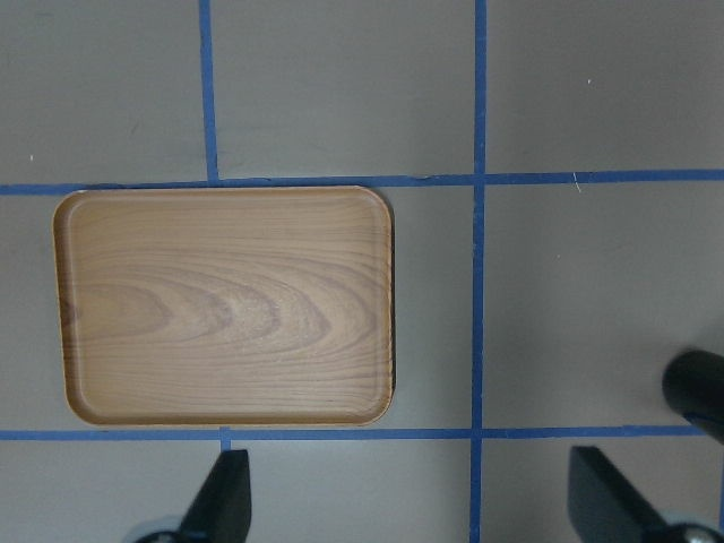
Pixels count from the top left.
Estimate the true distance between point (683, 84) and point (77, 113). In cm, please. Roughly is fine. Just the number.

55

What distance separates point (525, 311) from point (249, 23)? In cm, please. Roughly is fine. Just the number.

36

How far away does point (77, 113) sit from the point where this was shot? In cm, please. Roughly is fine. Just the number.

48

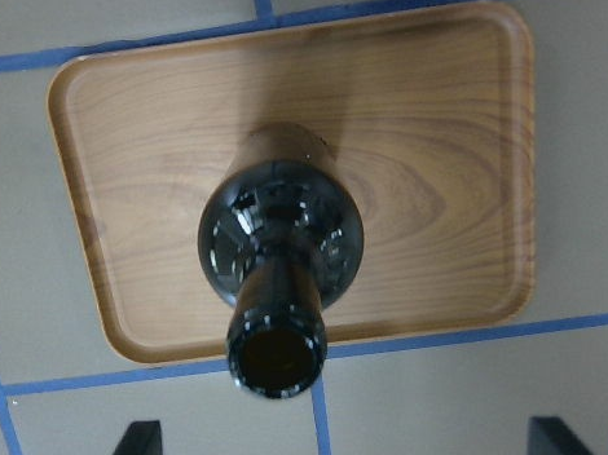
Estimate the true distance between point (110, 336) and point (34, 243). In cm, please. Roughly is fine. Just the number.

9

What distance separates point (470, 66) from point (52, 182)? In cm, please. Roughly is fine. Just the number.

30

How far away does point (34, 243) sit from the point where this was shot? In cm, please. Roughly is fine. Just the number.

44

